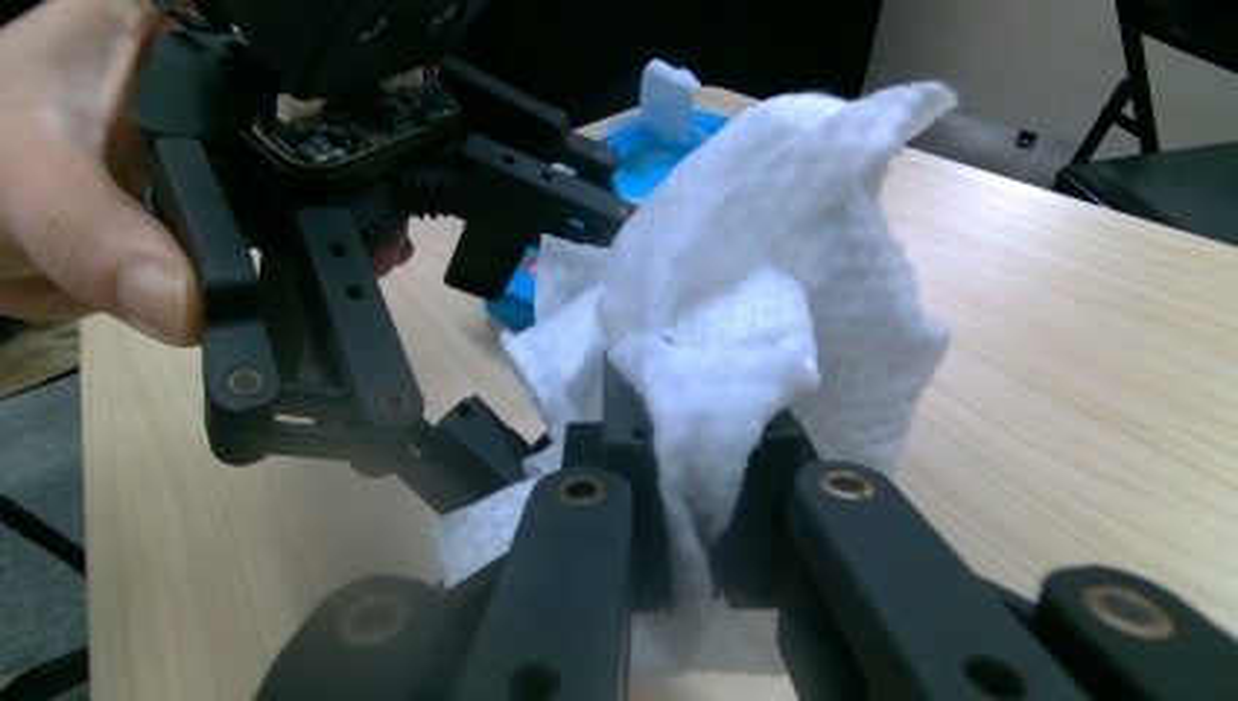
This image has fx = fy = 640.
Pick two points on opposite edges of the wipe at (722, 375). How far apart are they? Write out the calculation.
Physical span ≈ 5.9 cm
Edge pixels: (520, 371), (926, 381)
Span in the image = sqrt((926 - 520)^2 + (381 - 371)^2) = 406 px
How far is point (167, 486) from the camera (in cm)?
31.7
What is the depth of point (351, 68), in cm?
12.7
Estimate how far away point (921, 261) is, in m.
0.40
